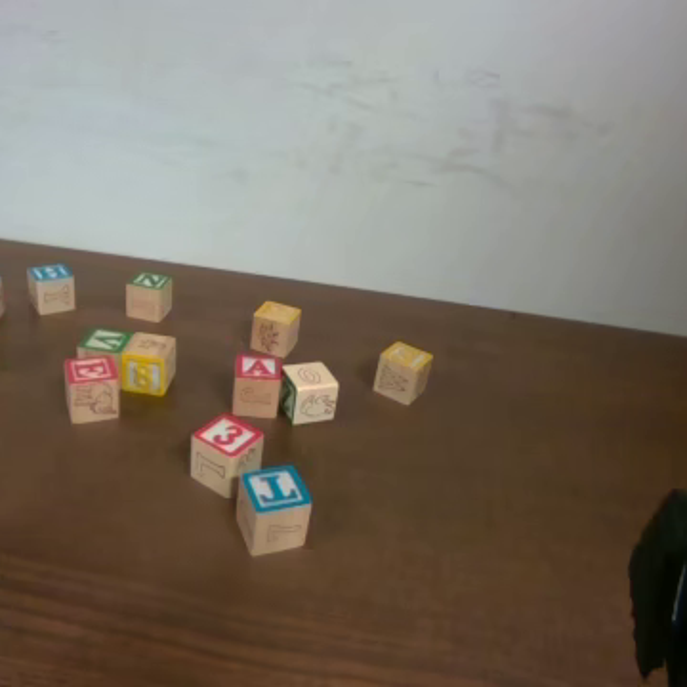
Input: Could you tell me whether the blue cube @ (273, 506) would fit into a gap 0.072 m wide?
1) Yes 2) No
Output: 1) Yes
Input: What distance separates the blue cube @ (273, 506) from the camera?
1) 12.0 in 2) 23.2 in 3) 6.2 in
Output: 1) 12.0 in
